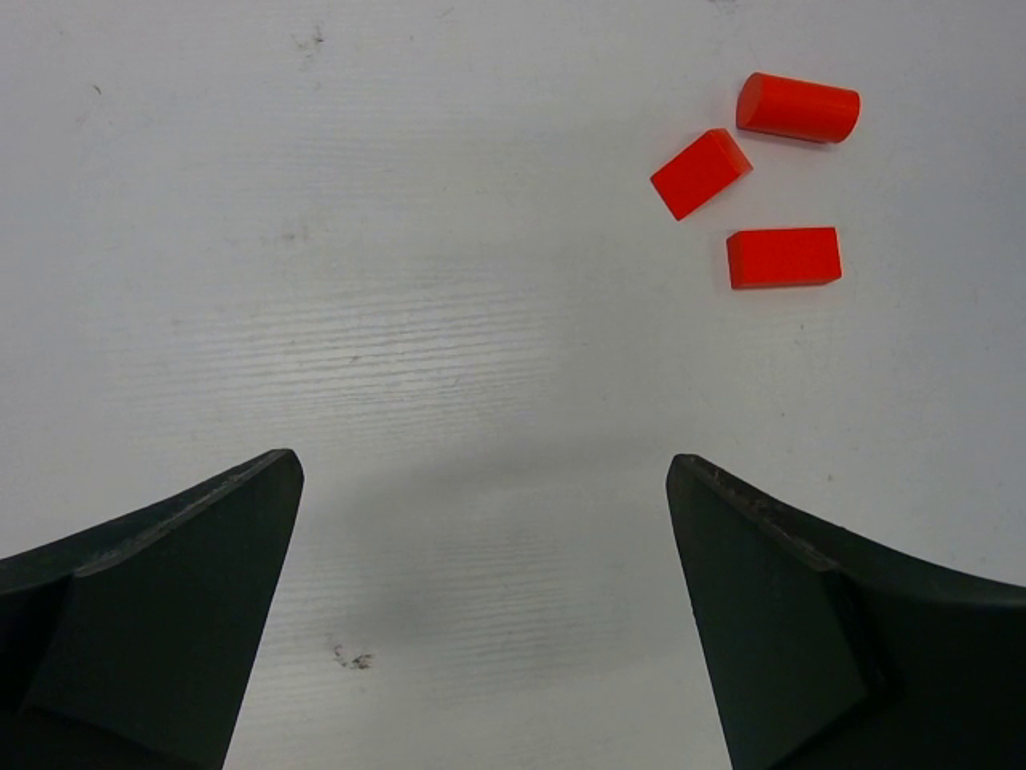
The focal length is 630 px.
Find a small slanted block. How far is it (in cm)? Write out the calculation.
Position in the image: (701, 172)
Opposite edges: (662, 199), (736, 145)
Size in the image = sqrt((736 - 662)^2 + (199 - 145)^2) = 92 px
Actual size ≈ 3.9 cm
Depth = focal length * actual size / size in the image = 630 * 3.9 / 92 = 26.7 cm
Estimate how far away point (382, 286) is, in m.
0.274
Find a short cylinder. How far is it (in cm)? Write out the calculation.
Position in the image: (797, 108)
Opposite edges: (738, 99), (856, 120)
Size in the image = sqrt((856 - 738)^2 + (120 - 99)^2) = 120 px
Actual size ≈ 5.5 cm
Depth = focal length * actual size / size in the image = 630 * 5.5 / 120 = 28.9 cm
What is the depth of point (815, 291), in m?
0.303
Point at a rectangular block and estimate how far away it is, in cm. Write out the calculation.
Position in the image: (783, 257)
Opposite edges: (729, 260), (839, 254)
Size in the image = sqrt((839 - 729)^2 + (260 - 254)^2) = 110 px
Actual size ≈ 5.3 cm
Depth = focal length * actual size / size in the image = 630 * 5.3 / 110 = 30.4 cm
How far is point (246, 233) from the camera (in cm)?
26.8
